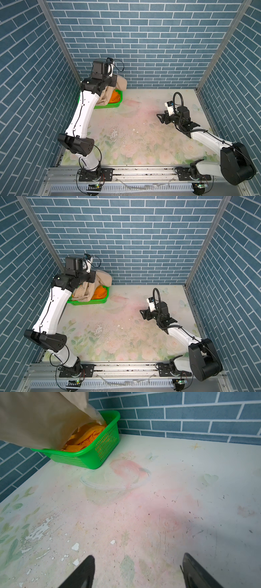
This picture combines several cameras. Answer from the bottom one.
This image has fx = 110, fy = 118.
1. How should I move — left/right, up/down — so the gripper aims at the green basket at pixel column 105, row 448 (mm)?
114 millimetres to the left, 42 millimetres up
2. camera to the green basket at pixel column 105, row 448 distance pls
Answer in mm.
around 434 millimetres
